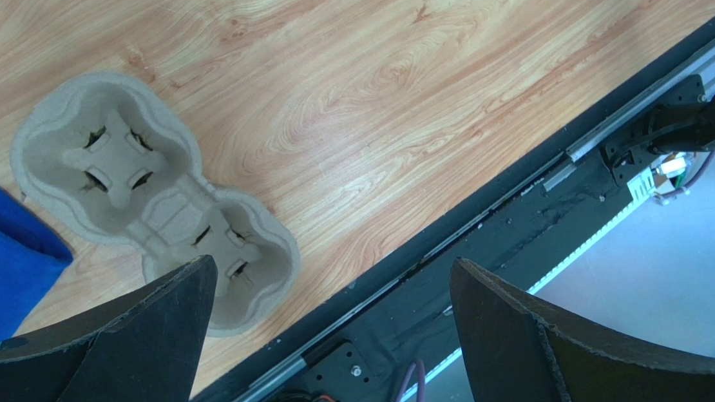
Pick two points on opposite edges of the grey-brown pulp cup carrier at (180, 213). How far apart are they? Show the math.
True span ≈ 21.5 cm
Opposite edges: (38, 104), (285, 294)
Span in the image = sqrt((285 - 38)^2 + (294 - 104)^2) = 312 px
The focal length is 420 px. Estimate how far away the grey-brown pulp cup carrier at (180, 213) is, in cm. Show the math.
Depth = focal length * true span / span in the image = 420 * 21.5 / 312 = 28.9 cm
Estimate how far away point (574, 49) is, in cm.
51.4
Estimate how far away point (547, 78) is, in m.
0.506
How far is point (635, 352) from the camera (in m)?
0.070
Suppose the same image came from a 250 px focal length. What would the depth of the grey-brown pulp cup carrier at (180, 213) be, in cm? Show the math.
Depth = focal length * true span / span in the image = 250 * 21.5 / 312 = 17.2 cm
